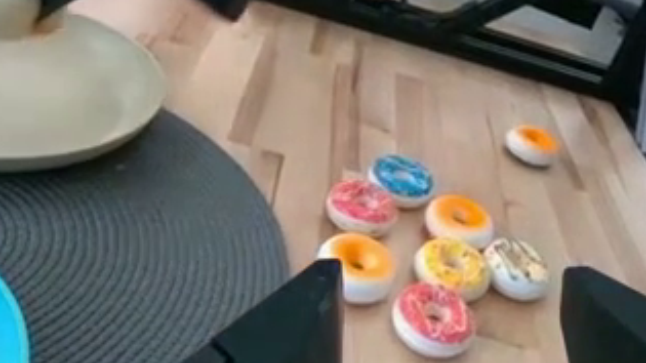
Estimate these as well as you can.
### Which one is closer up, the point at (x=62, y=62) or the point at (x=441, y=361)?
point at (x=441, y=361)

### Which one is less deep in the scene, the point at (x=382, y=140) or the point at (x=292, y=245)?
point at (x=292, y=245)

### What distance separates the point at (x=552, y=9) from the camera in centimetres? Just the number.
81.4

